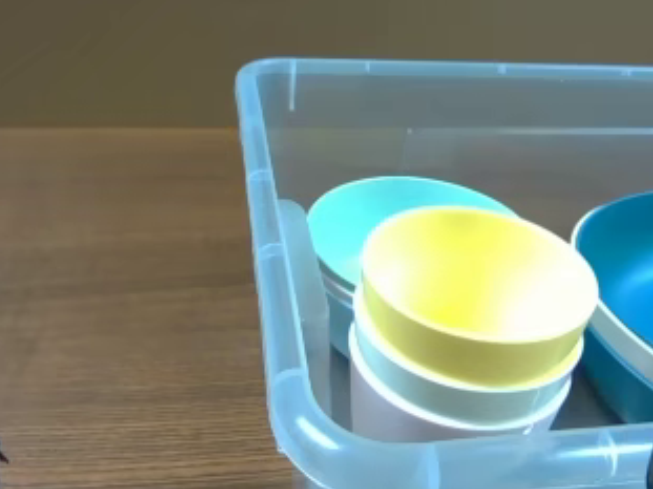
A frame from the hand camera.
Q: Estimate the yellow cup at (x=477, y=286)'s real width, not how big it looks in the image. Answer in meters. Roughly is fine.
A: approximately 0.07 m
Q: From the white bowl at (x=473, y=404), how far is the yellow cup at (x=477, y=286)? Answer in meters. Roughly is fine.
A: approximately 0.05 m
